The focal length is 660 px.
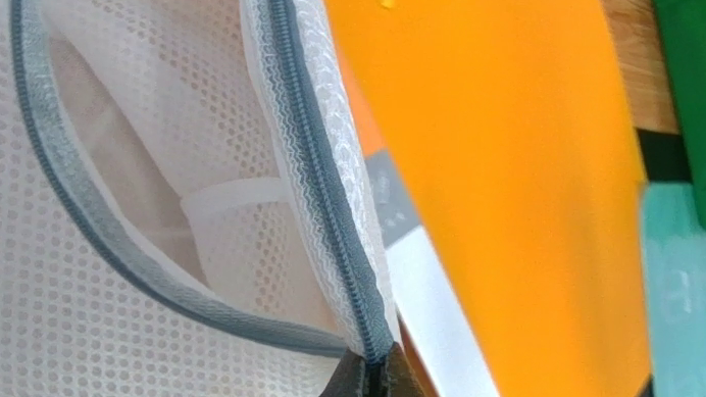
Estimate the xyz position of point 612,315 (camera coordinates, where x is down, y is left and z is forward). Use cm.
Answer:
(7.7, -17.0, 42.0)

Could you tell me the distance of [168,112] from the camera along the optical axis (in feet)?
0.649

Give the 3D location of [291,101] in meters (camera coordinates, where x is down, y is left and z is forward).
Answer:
(-0.018, 0.011, 0.128)

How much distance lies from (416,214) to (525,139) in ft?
0.330

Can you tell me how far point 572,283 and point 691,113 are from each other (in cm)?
21.1

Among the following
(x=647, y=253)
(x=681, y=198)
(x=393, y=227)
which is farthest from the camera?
(x=681, y=198)

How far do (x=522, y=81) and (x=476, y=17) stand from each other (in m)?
0.046

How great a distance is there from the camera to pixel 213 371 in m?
0.178

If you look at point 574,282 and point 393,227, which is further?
point 574,282

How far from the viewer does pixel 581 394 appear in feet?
1.276

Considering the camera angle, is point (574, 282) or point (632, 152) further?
point (632, 152)

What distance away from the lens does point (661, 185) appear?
1.615 feet

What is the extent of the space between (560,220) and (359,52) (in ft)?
0.543

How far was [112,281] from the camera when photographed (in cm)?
18.0

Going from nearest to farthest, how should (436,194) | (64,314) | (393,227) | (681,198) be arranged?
(64,314), (393,227), (436,194), (681,198)

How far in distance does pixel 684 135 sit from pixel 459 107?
268 mm

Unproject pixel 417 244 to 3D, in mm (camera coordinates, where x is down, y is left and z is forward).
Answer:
(23, -32, 326)

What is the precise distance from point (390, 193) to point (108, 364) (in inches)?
6.78

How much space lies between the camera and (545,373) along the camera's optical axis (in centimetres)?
37.1

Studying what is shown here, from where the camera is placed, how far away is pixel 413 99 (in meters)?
0.341

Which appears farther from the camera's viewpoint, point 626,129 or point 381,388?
point 626,129

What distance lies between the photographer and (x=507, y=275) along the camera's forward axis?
0.366m

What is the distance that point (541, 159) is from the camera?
0.395 metres
